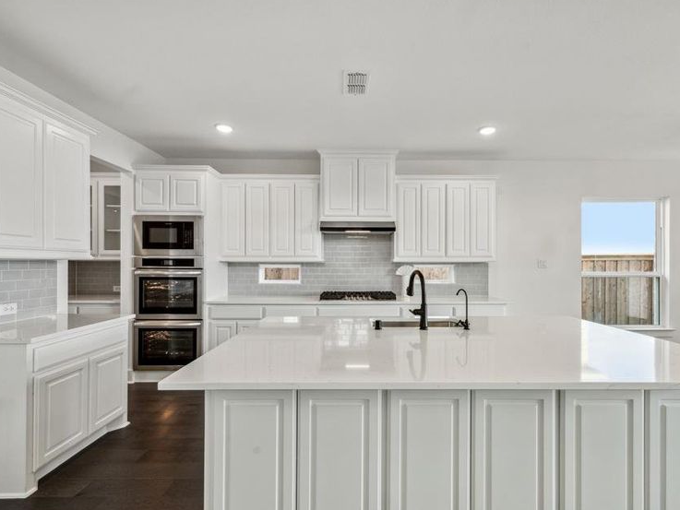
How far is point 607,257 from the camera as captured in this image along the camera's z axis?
5.46m

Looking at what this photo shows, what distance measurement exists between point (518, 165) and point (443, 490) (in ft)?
14.9

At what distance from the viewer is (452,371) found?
5.51 feet

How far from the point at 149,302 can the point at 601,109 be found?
4.57 metres

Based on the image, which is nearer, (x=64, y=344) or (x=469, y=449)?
(x=469, y=449)

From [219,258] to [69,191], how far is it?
2022 mm

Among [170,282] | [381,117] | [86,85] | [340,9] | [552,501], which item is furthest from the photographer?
[170,282]

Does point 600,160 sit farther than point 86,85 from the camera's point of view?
Yes

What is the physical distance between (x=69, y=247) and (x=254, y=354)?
194 cm

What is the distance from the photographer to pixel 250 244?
5052mm

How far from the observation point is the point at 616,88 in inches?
121

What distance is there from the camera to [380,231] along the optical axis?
4.92 m

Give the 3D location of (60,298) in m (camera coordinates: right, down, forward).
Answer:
(-2.15, 0.34, 3.48)

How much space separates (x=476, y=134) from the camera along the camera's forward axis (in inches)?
168

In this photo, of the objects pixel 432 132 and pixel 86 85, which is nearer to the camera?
pixel 86 85

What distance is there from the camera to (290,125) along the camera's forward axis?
4083 mm

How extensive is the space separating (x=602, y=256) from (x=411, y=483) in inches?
193

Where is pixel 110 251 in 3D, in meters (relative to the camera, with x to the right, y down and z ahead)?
(-2.66, -0.04, 5.23)

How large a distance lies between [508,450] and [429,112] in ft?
9.10

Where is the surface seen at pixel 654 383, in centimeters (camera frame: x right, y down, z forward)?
(111, 45, 150)

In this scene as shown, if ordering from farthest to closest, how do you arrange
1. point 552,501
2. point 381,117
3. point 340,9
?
point 381,117
point 340,9
point 552,501

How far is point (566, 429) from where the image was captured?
67.3 inches

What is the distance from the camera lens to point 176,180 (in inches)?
185
